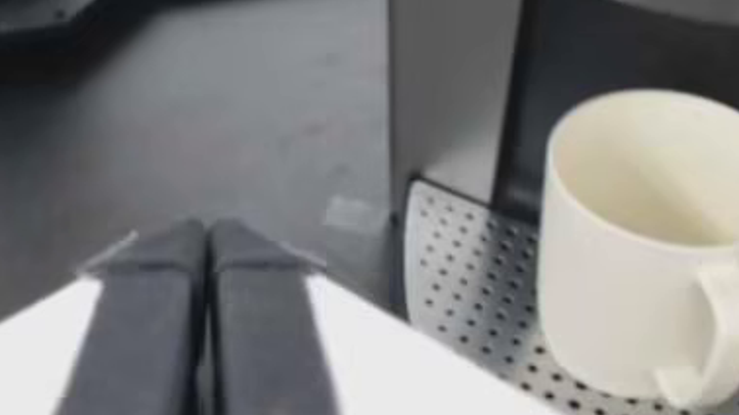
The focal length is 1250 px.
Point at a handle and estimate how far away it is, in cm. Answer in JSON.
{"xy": [730, 290], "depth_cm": 38.2}
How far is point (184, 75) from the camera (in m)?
0.645
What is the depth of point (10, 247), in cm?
56.8
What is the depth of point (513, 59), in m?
0.466
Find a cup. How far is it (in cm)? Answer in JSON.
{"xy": [673, 192], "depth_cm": 44.9}
